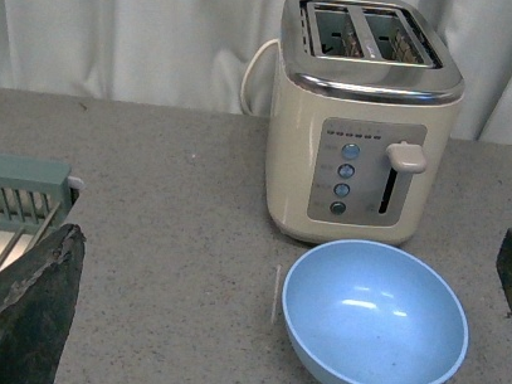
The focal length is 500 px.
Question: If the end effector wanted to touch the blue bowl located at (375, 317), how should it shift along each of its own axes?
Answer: 4.1 inches right / 10.4 inches down / 8.5 inches forward

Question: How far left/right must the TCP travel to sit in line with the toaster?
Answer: 3.4 inches right

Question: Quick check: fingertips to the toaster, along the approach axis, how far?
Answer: ~11.0 inches

